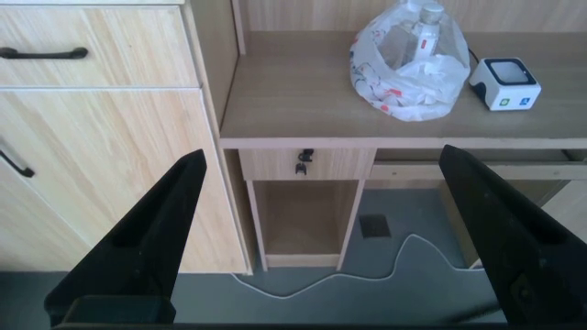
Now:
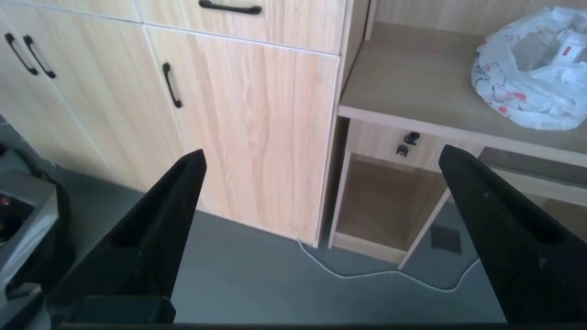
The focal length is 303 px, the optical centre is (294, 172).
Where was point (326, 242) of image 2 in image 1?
[259, 266]
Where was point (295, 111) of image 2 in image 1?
[174, 153]
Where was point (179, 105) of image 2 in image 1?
[29, 174]
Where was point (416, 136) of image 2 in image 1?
[310, 152]
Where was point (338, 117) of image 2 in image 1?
[225, 150]
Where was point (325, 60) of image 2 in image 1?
[186, 95]
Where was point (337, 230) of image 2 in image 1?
[267, 252]
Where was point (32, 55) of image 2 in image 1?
out of view
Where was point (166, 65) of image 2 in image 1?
out of view
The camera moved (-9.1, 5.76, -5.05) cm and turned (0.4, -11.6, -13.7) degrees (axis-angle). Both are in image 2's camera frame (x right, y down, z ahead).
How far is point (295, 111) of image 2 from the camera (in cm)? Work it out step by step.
In image 1: (174, 153)
Lens distortion: small
With the camera's turn undone = (174, 153) rotated by (-0.4, 11.6, 13.7) degrees = (247, 137)
Parallax in x = 247 - 295 = -48 px
Pixels from centre = 247 - 294 = -47 px
Depth = (focal length * move right - pixels from centre * move ahead) / parallax = (303 * (-9.1) - (-47) * (-5.05)) / (-48) = (-2757.3 - 237.35) / (-48) = -2994.65 / (-48) = 62.4 cm
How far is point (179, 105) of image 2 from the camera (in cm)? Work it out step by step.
In image 1: (29, 174)
Lens distortion: small
With the camera's turn undone = (29, 174) rotated by (-0.4, 11.6, 13.7) degrees = (127, 128)
Parallax in x = 127 - 179 = -52 px
Pixels from centre = 127 - 294 = -167 px
Depth = (focal length * move right - pixels from centre * move ahead) / parallax = (303 * (-9.1) - (-167) * (-5.05)) / (-52) = (-2757.3 - 843.35) / (-52) = -3600.65 / (-52) = 69.2 cm
